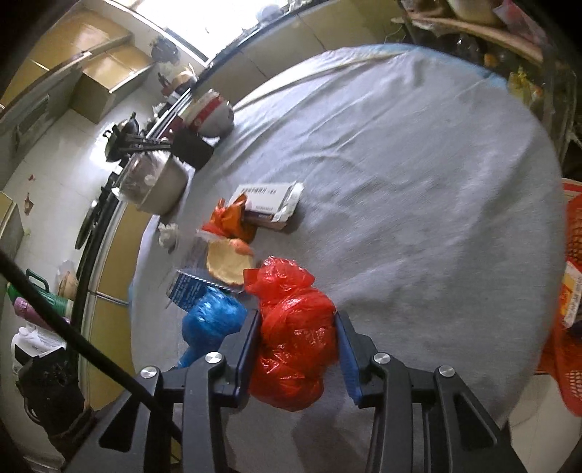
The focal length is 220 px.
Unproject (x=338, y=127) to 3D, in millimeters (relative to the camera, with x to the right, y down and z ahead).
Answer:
(54, -161, 241)

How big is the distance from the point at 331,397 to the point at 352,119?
28.9 cm

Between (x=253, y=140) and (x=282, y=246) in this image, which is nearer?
(x=282, y=246)

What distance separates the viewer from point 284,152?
0.931ft

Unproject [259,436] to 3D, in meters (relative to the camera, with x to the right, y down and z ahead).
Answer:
(-0.031, 0.160, 0.151)

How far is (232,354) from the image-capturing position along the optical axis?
0.082 meters

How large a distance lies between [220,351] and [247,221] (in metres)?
0.180

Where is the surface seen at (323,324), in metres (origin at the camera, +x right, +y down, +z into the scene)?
(0.014, 0.033, 0.106)

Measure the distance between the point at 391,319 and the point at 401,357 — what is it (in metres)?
0.027

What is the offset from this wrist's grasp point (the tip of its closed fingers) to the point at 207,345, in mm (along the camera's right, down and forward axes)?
(-65, 28, 16)

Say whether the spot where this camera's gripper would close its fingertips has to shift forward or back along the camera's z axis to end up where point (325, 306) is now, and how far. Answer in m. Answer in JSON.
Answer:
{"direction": "back", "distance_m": 0.020}

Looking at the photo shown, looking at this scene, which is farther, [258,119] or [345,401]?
[258,119]

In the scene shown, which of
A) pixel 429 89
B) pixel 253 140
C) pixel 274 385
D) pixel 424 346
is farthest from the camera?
pixel 253 140

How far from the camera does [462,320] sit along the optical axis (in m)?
0.106

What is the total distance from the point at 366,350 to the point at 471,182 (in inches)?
5.87

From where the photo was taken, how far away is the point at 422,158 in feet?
0.527

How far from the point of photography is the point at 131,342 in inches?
15.18

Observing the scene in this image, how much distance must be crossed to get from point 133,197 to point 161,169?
103mm

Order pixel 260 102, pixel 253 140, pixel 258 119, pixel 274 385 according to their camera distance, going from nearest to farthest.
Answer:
pixel 274 385, pixel 253 140, pixel 258 119, pixel 260 102

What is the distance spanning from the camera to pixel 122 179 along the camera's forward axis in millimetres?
407

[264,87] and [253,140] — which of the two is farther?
[264,87]

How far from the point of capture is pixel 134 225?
64.3 cm

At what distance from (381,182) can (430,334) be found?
0.429 feet

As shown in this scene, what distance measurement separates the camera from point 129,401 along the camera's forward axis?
47 millimetres

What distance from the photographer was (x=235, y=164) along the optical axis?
0.363 metres

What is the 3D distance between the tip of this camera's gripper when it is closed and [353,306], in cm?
4.8

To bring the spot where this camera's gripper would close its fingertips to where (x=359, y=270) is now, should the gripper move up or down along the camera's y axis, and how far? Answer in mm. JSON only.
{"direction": "up", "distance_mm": 27}
